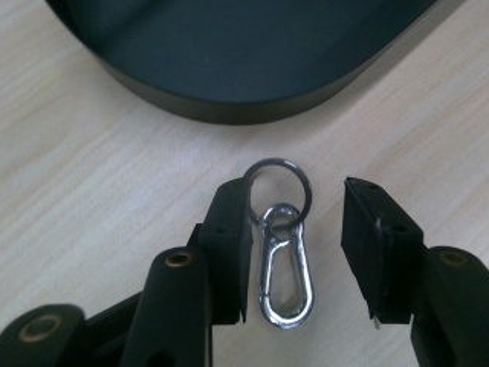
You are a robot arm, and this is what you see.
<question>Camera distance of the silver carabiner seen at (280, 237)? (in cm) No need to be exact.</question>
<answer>About 14 cm</answer>
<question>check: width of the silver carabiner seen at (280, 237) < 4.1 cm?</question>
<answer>Yes</answer>
